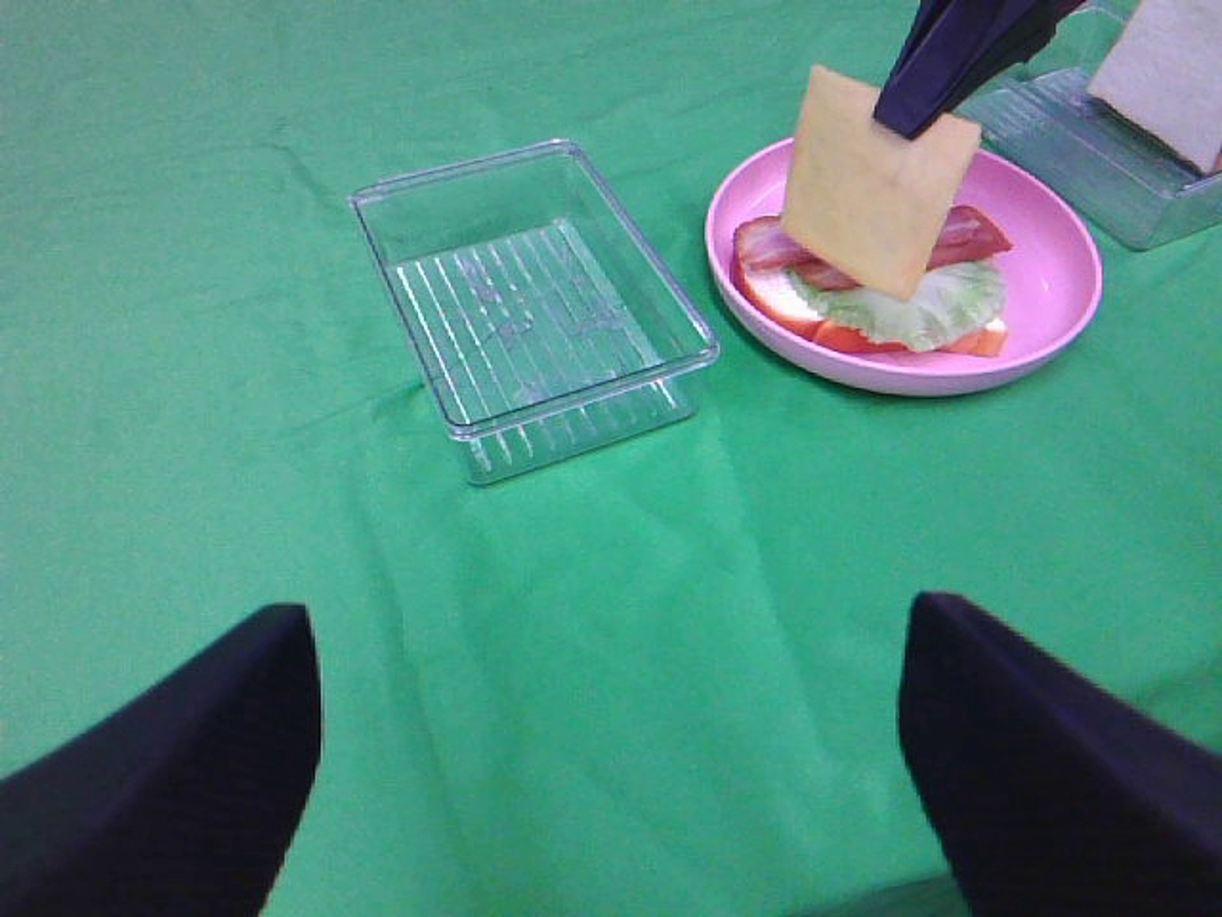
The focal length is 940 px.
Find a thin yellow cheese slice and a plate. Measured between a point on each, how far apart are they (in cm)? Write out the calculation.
Thin yellow cheese slice: at (871, 191), depth ~ 43.4 cm
Plate: at (1051, 268), depth ~ 53.0 cm
Offset across the image ~ 12.8 cm
Depth offset = 53.0 - 43.4 = 9.6 cm
Straight-line distance = sqrt(offset across the image**2 + depth offset**2) = sqrt(12.8**2 + 9.6**2) = 16.0 cm
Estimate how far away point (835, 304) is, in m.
0.487
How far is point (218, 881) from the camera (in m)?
0.093
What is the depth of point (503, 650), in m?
0.390
